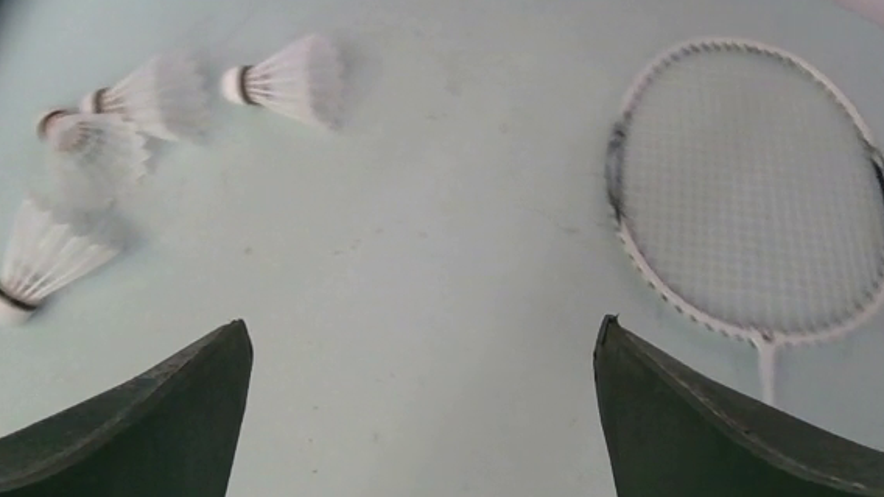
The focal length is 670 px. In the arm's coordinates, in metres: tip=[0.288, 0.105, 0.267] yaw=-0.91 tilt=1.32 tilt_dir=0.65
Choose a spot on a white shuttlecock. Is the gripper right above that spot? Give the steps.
White shuttlecock: pixel (291, 83)
Where the gripper would land: (406, 479)
Offset right in the image ≈ -0.076 m
Offset up in the image ≈ 0.239 m
Image right, in the arm's axes = (cos(yaw), sin(yaw)) = (cos(-0.91), sin(-0.91)) = (0.614, -0.790)
Image up, in the arm's axes = (-sin(yaw), cos(yaw)) = (0.790, 0.614)
Move = offset right × image right + offset up × image up = -0.076 × (0.614, -0.790) + 0.239 × (0.790, 0.614) = (0.142, 0.207) m
New position = tip + move = (0.288, 0.105) + (0.142, 0.207) = (0.430, 0.312) m
Length of the move = √(0.142² + 0.207²) = 0.251 m
Lined up (within 0.02 m)? 0.251 ≥ 0.02, so no
